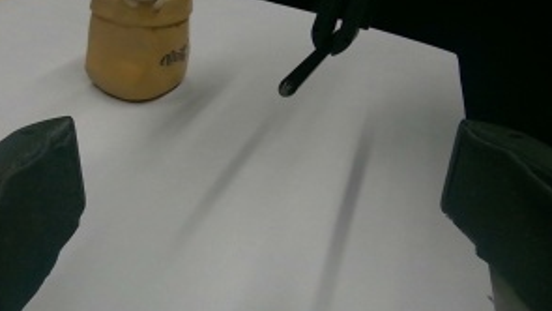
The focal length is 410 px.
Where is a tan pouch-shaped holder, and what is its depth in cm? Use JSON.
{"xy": [139, 36], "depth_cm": 28.8}
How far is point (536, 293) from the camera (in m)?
0.071
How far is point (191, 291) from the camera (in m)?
0.192
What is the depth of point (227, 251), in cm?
21.4
